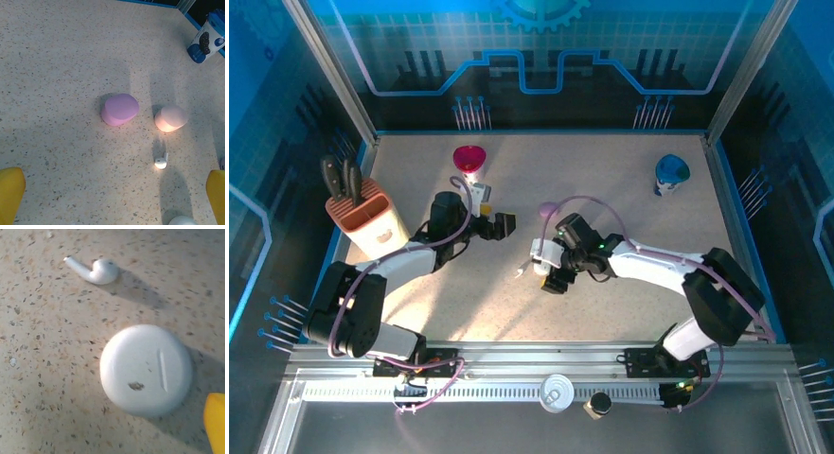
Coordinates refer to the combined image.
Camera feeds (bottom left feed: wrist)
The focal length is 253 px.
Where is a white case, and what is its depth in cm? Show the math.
Pixel: (146, 369)
Opposite edges: (111, 338), (180, 404)
Size in the image = √((180 - 111)² + (404 - 338)²) = 95 px
True size ≈ 4.9 cm
Distance = focal length × true size / size in the image = 253 × 4.9 / 95 = 13.0 cm
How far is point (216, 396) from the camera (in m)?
0.086
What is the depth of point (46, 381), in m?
0.145
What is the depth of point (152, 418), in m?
0.144
